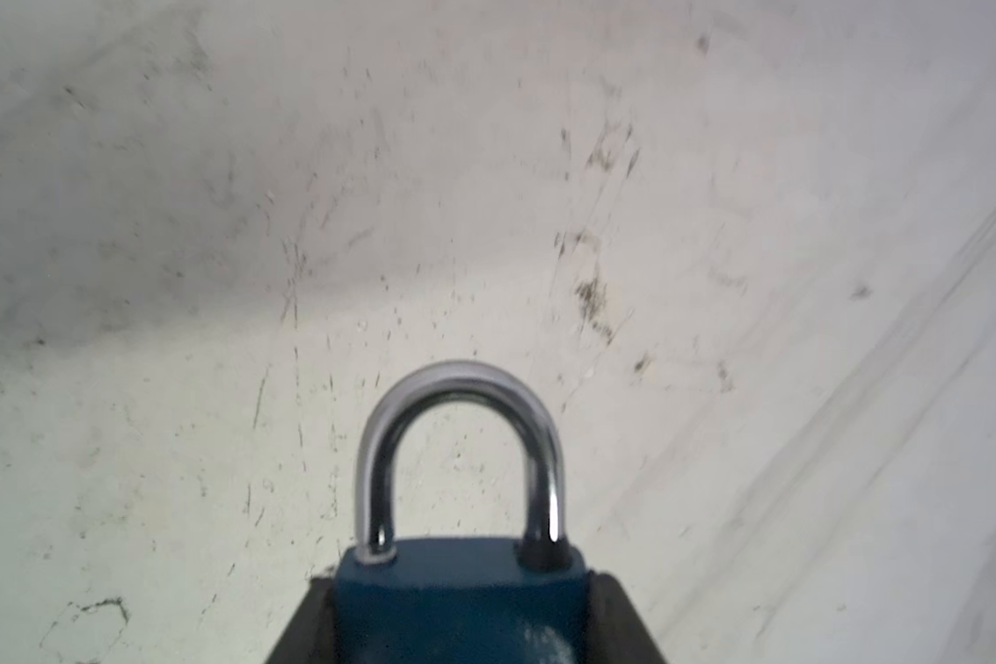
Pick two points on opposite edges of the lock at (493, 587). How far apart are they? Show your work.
True size ≈ 3.6 cm
Opposite edges: (333, 587), (586, 587)
Size in pixels = 586 - 333 = 253 px
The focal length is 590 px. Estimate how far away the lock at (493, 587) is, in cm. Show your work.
Distance = focal length * true size / size in pixels = 590 * 3.6 / 253 = 8.4 cm
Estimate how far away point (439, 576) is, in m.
0.09
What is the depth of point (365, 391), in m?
0.23
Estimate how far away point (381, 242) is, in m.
0.24
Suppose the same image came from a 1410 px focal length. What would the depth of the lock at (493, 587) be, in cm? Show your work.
Distance = focal length * true size / size in pixels = 1410 * 3.6 / 253 = 20.1 cm
